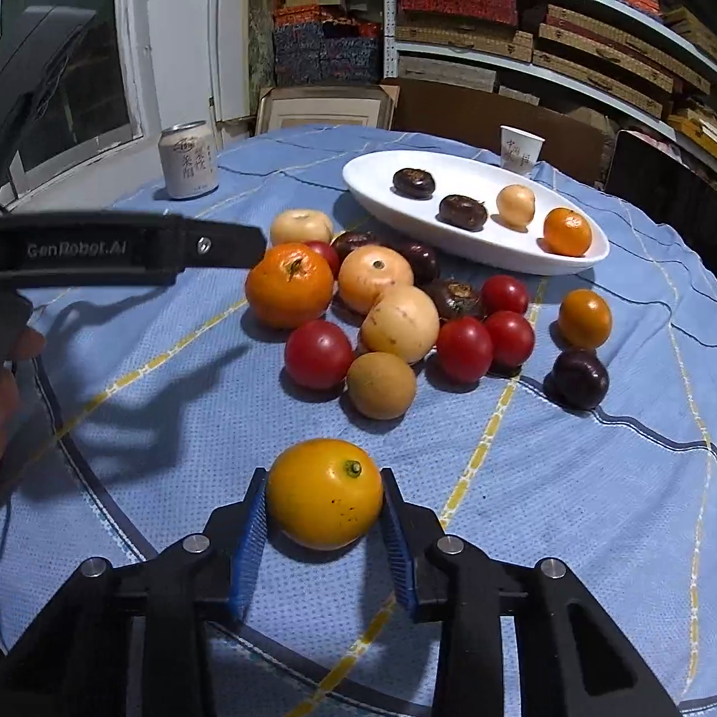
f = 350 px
- If a laser pointer held at the pale round fruit at x=403, y=320 put its dot on the orange at x=289, y=287, in which direction across the image was it shining, left or right?
- left
- Would a person facing the camera see the orange at x=289, y=287 to the left of the pale round fruit at x=403, y=320?
- no
